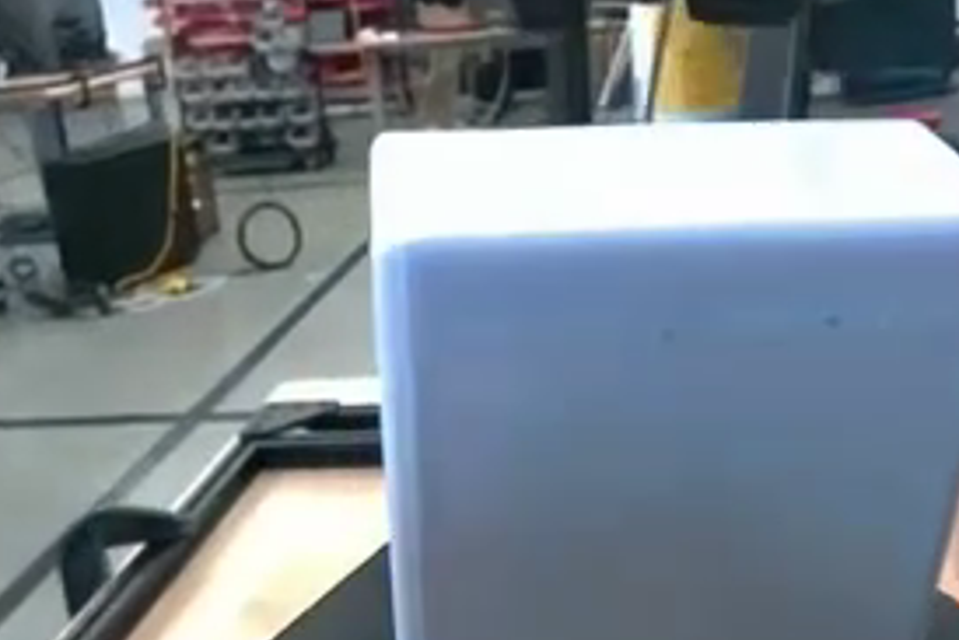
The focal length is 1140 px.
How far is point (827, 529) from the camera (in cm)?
6.9
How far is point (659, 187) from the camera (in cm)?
6.3
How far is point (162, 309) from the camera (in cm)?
438.4
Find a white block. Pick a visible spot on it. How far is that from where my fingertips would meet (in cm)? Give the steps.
Where the fingertips would meet: pixel (622, 579), depth: about 11.0 cm
White block: pixel (698, 302), depth: about 6.0 cm
Forward = object depth - fingertip depth = 6.0 - 11.0 = -5.0 cm
Right of the fingertips: about -0.1 cm
Down from the fingertips: about -2.3 cm
Total distance = sqrt(forward^2 + right^2 + down^2) = sqrt((-5.0)^2 + (-0.1)^2 + (-2.3)^2) = 5.5 cm
